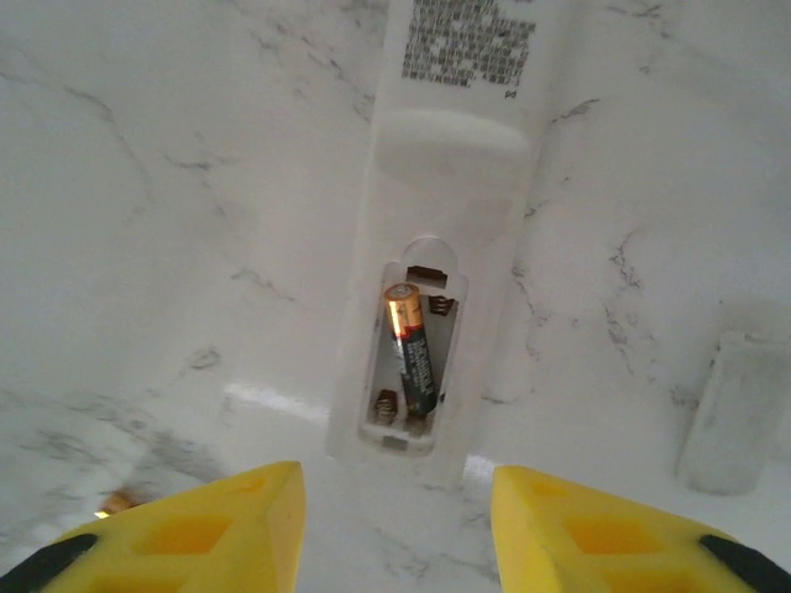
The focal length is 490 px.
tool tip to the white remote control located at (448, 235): 0.07 m.
